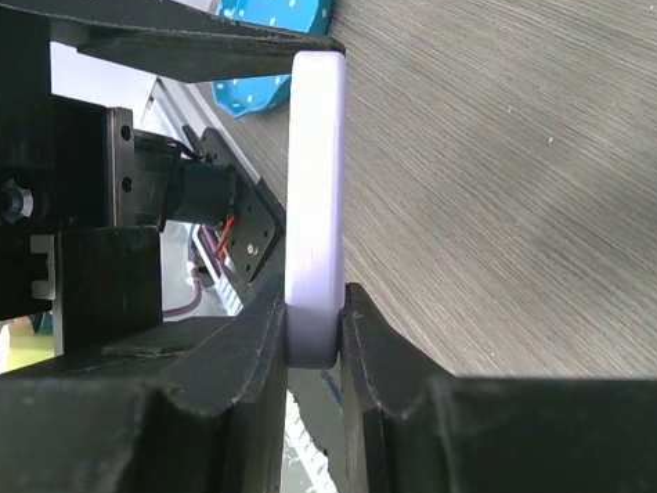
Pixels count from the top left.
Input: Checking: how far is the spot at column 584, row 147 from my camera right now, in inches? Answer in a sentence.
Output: The spot at column 584, row 147 has a depth from the camera of 11.0 inches.
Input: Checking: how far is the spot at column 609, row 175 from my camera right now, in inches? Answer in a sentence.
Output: The spot at column 609, row 175 has a depth from the camera of 10.6 inches.
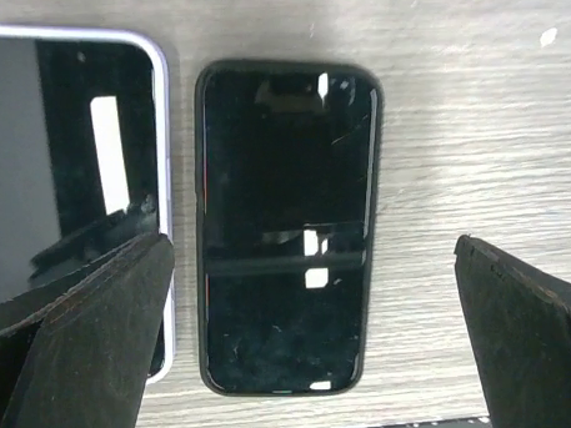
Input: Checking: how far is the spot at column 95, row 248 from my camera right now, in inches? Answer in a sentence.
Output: The spot at column 95, row 248 has a depth from the camera of 8.2 inches.
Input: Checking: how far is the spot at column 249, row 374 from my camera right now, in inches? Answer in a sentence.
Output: The spot at column 249, row 374 has a depth from the camera of 8.9 inches.
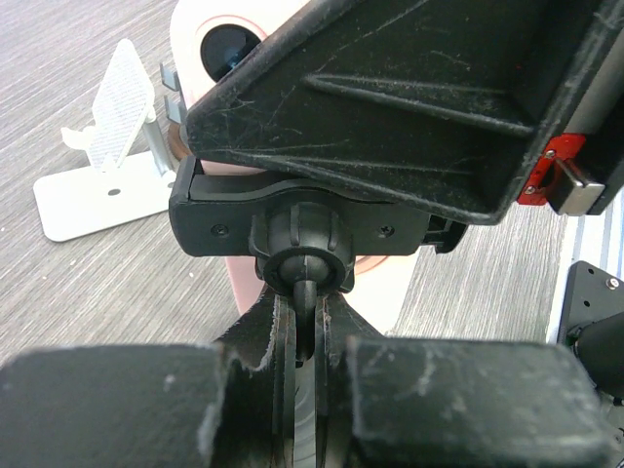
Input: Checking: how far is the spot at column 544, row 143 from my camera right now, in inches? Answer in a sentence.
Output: The spot at column 544, row 143 has a depth from the camera of 3.0 inches.
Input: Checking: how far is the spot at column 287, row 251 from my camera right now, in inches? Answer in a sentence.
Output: The spot at column 287, row 251 has a depth from the camera of 4.1 inches.
